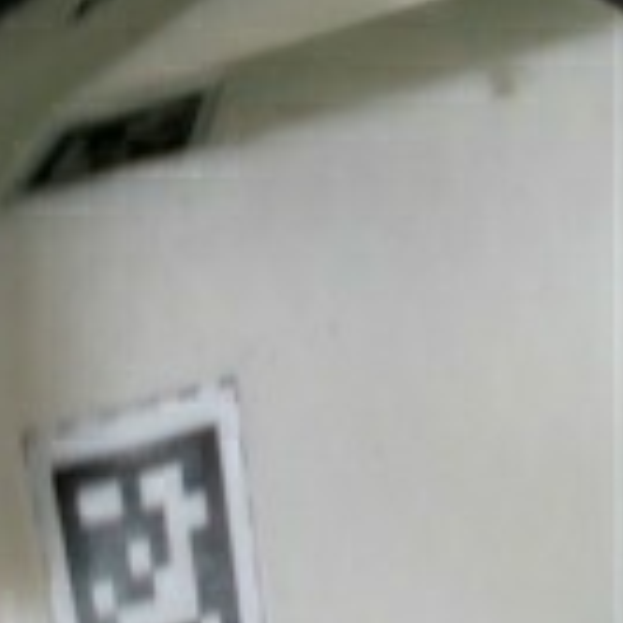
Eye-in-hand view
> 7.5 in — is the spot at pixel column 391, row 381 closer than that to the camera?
yes
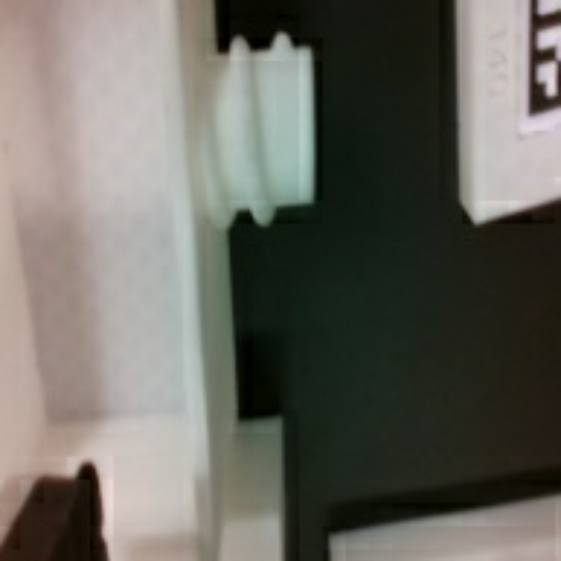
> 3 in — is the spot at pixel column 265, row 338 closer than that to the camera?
no
